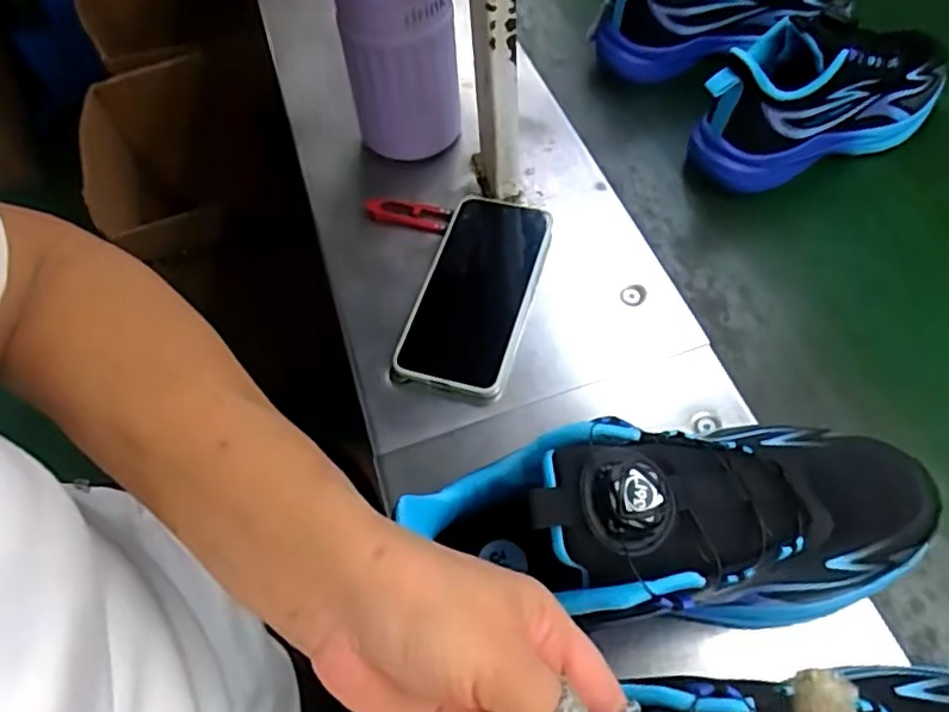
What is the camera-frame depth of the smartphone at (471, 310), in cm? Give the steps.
Edge pixels: (506, 201), (443, 389)
Physical span across the view ≈ 14.2 cm
Span in the image = √((506 − 443)² + (389 − 201)²) = 198 px
Focal length ≈ 690 px
Depth = focal length × physical span ÷ span in the image = 690 × 14.2 ÷ 198 = 49.5 cm
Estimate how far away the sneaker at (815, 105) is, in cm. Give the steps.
Edge pixels: (688, 140), (946, 54)
Physical span across the view ≈ 21.6 cm
Span in the image = √((946 − 688)² + (140 − 54)²) = 272 px
Depth = focal length × physical span ÷ span in the image = 690 × 21.6 ÷ 272 = 54.8 cm
